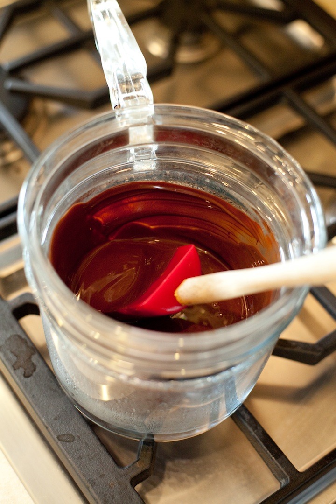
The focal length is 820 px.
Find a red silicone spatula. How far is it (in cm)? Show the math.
Location: (166, 286)
Edge pixels: (139, 316), (196, 251)
Apparent size = √((196 - 139)² + (316 - 251)²) = 86 px
True size ≈ 4.8 cm
Depth = focal length × true size / apparent size = 820 × 4.8 / 86 = 45.8 cm
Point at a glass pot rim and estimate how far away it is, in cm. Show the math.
Location: (138, 335)
Edge pixels: (20, 212), (295, 308)
Apparent size = √((295 - 20)² + (308 - 212)²) = 291 px
True size ≈ 14.1 cm
Depth = focal length × true size / apparent size = 820 × 14.1 / 291 = 39.7 cm
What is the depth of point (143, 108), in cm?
45.9
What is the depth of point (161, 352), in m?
0.386
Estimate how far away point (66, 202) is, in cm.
47.9
